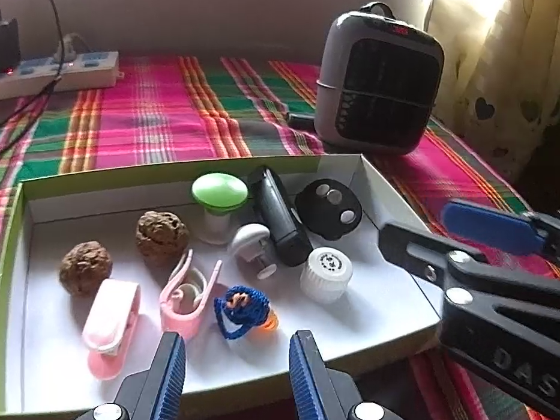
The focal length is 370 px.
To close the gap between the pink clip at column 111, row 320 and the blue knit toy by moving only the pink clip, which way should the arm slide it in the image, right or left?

right

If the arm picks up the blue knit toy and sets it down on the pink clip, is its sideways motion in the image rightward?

no

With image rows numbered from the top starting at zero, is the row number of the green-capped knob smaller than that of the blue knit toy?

yes

